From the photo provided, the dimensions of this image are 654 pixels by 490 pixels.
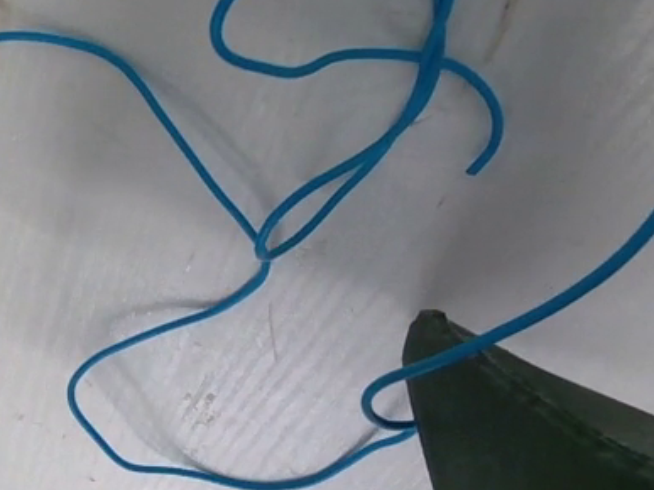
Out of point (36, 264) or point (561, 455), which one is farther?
point (36, 264)

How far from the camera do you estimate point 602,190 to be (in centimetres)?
14.6

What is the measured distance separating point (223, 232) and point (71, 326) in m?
0.052

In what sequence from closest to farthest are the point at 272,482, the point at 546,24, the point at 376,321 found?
1. the point at 546,24
2. the point at 376,321
3. the point at 272,482

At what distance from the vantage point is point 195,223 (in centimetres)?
15.9

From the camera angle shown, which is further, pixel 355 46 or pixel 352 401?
pixel 352 401

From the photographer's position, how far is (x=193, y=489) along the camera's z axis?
0.199 m

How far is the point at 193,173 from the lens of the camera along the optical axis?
0.502 ft

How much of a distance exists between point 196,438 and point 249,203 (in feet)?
0.235

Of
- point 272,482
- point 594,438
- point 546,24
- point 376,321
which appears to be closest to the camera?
point 594,438

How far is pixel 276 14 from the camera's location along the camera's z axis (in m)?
0.136

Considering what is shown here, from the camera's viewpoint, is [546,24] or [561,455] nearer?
[561,455]

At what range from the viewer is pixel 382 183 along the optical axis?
0.491ft

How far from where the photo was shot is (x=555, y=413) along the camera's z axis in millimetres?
96

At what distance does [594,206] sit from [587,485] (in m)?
0.073

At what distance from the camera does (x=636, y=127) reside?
139mm

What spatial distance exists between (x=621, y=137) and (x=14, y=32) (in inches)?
4.68

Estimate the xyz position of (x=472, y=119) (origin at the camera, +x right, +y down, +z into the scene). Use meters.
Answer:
(0.026, -0.024, 0.142)

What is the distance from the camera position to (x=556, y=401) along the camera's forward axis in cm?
10.1

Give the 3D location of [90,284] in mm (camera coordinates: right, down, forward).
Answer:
(-58, 9, 170)

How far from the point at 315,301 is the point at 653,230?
6.7 cm

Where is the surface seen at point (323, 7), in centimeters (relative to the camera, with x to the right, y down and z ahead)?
(-0.1, -4.4, 13.4)

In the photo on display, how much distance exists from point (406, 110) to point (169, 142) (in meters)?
0.049
